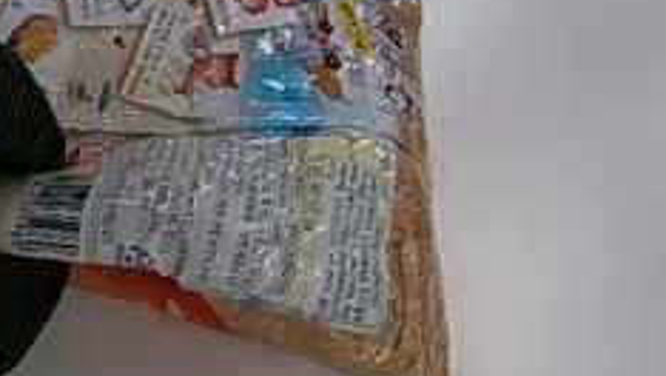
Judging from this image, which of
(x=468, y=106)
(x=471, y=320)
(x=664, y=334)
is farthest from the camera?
(x=468, y=106)

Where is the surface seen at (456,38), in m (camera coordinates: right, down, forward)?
(0.072, -0.088, 0.379)

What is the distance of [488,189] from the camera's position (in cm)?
30.7

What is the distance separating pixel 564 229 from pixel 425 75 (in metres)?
0.11

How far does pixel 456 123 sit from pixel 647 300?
0.396ft

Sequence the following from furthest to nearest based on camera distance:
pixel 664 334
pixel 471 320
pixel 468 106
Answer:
pixel 468 106, pixel 664 334, pixel 471 320

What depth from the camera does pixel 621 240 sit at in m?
0.32

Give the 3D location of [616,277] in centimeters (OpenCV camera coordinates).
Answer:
(13.0, 4.2, 30.1)

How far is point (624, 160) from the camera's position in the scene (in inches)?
14.30

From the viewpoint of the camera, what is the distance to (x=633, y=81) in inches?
16.60

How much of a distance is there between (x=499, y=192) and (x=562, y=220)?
3.4cm

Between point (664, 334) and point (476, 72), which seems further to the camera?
point (476, 72)

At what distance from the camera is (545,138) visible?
0.35 meters

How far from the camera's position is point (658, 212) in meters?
0.34

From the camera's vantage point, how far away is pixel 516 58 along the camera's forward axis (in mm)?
390

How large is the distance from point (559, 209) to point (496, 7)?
16.4 centimetres

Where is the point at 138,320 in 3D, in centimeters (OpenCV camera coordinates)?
(-6.6, 4.5, 20.2)

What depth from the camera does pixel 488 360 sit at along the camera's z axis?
24.6 cm

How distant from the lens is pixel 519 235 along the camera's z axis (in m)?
0.29

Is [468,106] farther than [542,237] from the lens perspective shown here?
Yes

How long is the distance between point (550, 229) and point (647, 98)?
0.16 meters

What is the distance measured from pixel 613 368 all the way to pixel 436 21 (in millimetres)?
215

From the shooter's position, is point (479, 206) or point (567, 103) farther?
point (567, 103)
